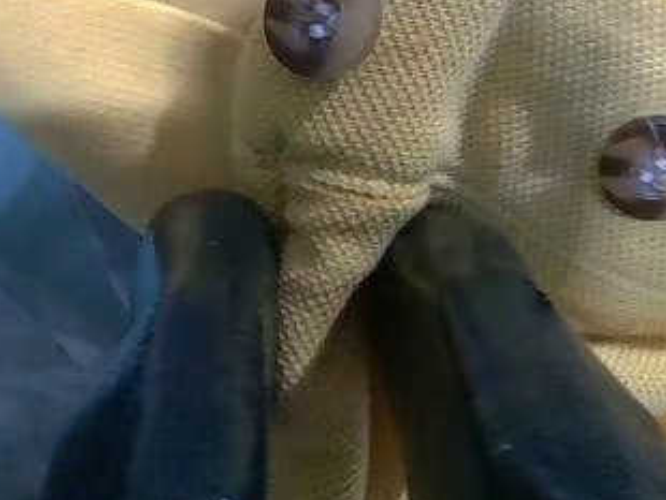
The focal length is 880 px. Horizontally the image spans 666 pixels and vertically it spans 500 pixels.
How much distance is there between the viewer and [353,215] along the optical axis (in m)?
0.080

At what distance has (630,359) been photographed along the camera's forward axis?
109 millimetres

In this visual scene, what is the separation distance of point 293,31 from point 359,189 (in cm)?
1.6

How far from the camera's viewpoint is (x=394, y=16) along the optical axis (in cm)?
7.6

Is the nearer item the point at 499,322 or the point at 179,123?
the point at 499,322

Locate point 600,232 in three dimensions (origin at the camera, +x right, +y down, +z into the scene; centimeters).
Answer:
(2.7, -0.2, 9.1)

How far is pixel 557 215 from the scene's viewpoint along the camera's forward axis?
9.0 centimetres

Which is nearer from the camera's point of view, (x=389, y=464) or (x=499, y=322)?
(x=499, y=322)

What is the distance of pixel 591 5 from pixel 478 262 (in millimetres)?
25

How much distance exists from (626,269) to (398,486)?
0.033 metres

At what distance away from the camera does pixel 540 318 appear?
0.236 feet

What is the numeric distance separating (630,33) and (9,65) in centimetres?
7.2

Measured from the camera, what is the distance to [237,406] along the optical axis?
6.2cm

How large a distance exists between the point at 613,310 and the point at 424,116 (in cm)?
3.7

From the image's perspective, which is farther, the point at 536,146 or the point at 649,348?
the point at 649,348

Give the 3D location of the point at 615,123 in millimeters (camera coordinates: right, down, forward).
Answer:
(27, -12, 85)

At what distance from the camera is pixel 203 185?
96mm

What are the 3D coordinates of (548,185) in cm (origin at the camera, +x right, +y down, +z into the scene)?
(2.1, -0.6, 8.9)

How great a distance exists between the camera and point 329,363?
8.8cm

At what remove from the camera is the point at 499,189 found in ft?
0.293
